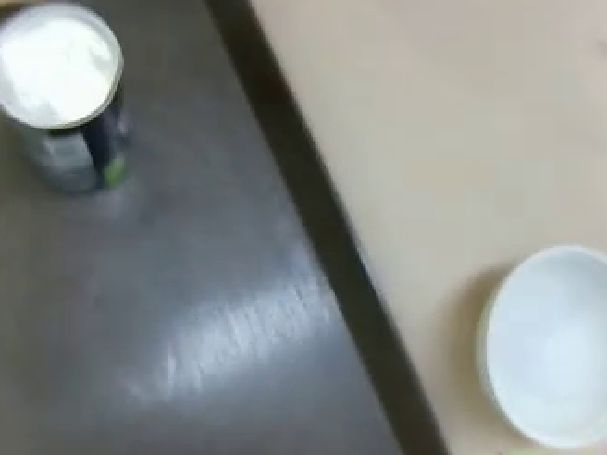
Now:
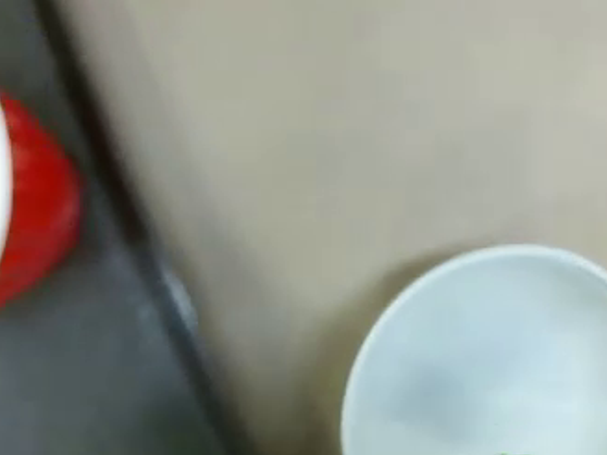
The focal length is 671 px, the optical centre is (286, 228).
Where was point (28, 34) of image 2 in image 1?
[236, 96]
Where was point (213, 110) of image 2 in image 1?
[367, 161]
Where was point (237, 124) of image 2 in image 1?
[383, 172]
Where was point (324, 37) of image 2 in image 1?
[431, 121]
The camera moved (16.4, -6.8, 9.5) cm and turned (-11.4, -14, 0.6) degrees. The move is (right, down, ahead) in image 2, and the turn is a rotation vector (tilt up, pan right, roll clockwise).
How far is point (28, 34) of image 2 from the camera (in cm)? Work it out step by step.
In image 1: (236, 96)
Lens distortion: too large to triangulate
Estimated depth ≈ 25.3 cm
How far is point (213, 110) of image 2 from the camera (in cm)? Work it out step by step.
In image 1: (367, 161)
Lens distortion: small
Without the rotation = (367, 161) rotated by (11.4, 14, -0.6) degrees = (549, 10)
Parallax in x = 549 − 213 = 336 px
Pixels from centre = 549 − 286 = 263 px
Depth = (focal length × move right − pixels from centre × move ahead) / parallax = (671 × 16.4 − 263 × 9.5) / 336 = (11004.4 − 2498.5) / 336 = 8505.9 / 336 = 25.3 cm
